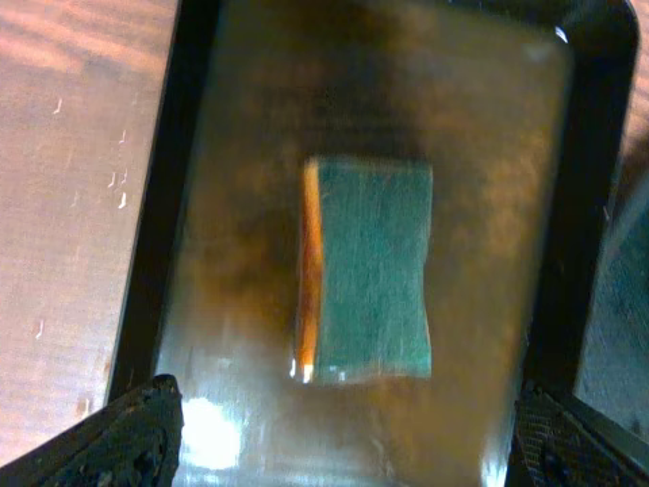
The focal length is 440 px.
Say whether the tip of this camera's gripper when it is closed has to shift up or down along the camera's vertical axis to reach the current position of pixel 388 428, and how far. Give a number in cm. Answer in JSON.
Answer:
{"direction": "down", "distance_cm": 5.6}

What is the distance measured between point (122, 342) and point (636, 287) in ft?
0.815

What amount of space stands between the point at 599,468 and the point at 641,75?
24.2 centimetres

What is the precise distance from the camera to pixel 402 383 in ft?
0.692

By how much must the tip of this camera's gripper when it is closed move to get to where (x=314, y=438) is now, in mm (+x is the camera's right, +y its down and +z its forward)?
(-9, 58, 111)

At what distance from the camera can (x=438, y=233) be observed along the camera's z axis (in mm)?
211

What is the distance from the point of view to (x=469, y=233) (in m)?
0.213

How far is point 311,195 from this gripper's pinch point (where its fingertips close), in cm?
9.7

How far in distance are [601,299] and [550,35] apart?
0.138 meters

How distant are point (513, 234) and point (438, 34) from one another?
0.104 m

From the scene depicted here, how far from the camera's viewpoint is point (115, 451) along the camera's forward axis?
0.074m

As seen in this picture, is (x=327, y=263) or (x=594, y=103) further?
(x=594, y=103)

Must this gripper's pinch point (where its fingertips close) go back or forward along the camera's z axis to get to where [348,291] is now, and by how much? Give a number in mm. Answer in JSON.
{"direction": "forward", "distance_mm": 81}

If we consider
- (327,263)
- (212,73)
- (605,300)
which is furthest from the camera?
(605,300)

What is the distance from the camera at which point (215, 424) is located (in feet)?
0.658

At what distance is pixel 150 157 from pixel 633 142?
0.240m

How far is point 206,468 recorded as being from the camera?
0.200 m

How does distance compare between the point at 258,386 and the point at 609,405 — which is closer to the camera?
the point at 258,386

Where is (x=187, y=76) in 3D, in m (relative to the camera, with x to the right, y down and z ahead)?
(-0.055, -0.067, 0.179)

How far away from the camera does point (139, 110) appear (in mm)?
196

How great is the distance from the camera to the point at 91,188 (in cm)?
19.5

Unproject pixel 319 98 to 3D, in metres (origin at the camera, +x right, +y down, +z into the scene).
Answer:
(-0.002, -0.067, 0.202)

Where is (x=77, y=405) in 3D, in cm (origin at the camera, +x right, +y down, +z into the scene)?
(-10.7, 7.1, 19.7)

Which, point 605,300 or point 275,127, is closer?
point 275,127

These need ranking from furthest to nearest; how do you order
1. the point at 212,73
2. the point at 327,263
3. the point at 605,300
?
the point at 605,300 > the point at 212,73 > the point at 327,263

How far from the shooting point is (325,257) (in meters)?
0.175

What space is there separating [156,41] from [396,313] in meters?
0.157
